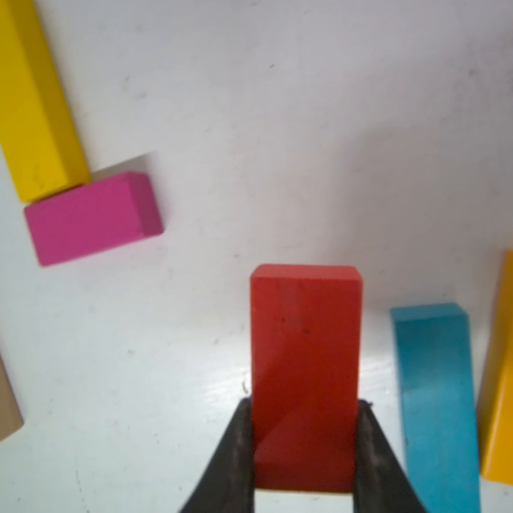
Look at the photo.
Sanity check: how long is the magenta block near (104, 214) really? Use metres.
=> 0.061
What's the z-distance of the magenta block near (104, 214) from the camera? Use metres.
=> 0.135
